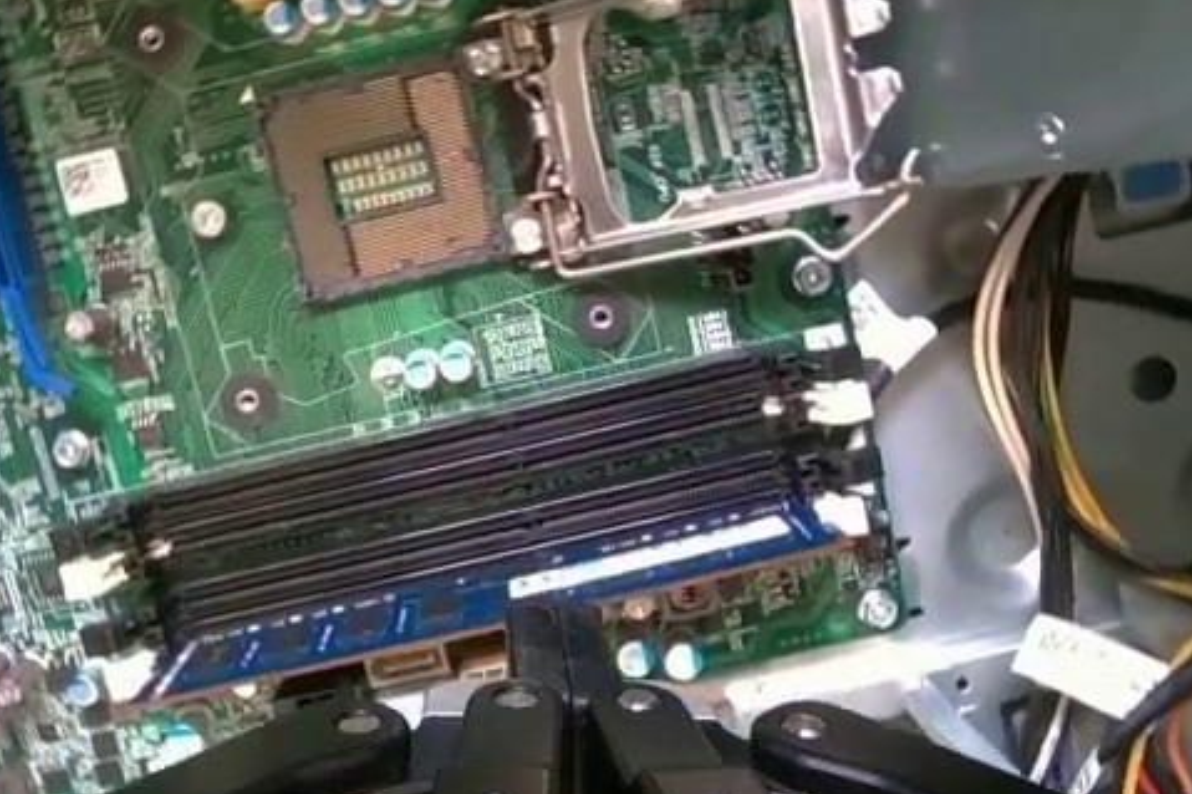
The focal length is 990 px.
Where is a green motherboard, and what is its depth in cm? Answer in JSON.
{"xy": [185, 339], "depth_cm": 20.2}
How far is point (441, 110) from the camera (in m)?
0.194
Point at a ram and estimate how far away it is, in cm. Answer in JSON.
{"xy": [436, 608], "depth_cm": 19.1}
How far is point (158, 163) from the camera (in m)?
0.198
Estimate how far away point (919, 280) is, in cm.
20.8
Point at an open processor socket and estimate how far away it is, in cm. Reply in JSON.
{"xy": [384, 192], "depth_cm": 19.8}
